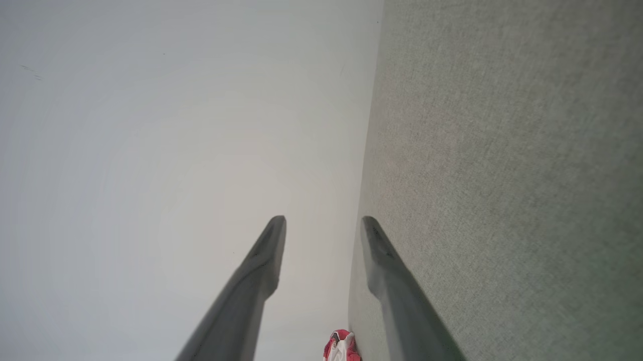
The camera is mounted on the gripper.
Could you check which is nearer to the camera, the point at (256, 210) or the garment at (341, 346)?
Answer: the garment at (341, 346)
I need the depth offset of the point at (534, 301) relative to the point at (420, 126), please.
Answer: -9.3 cm
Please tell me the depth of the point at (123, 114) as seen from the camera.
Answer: 48.4 cm
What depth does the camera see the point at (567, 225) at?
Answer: 9.6 cm
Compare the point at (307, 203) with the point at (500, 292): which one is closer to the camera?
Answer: the point at (500, 292)
